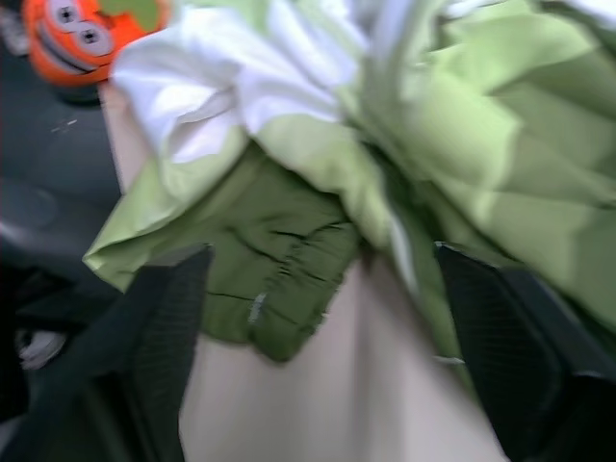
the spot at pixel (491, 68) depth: 15.4 cm
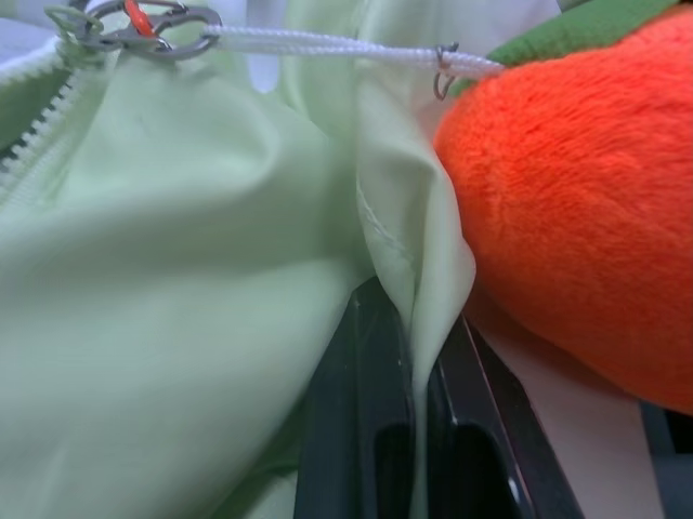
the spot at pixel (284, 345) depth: 7.3 cm
